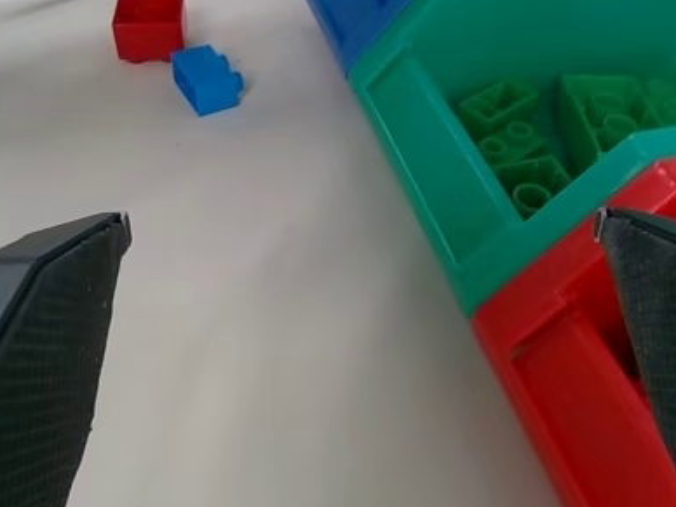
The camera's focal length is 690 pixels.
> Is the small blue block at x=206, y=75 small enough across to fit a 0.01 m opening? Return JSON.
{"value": false}
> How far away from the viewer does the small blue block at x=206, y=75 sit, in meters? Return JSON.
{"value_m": 0.300}
